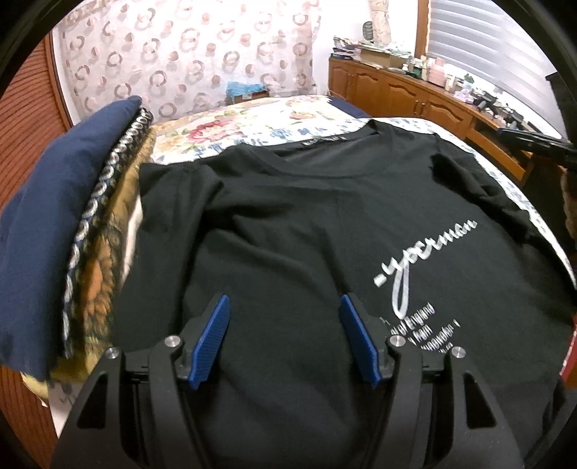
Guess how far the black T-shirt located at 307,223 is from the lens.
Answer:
15.9cm.
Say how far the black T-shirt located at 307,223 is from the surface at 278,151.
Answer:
10.7cm.
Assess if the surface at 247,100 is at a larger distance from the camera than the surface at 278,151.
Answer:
Yes.
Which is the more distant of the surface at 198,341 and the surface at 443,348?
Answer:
The surface at 443,348.
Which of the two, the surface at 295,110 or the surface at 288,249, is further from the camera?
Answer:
The surface at 295,110.
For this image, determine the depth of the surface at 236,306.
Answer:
12.2cm.
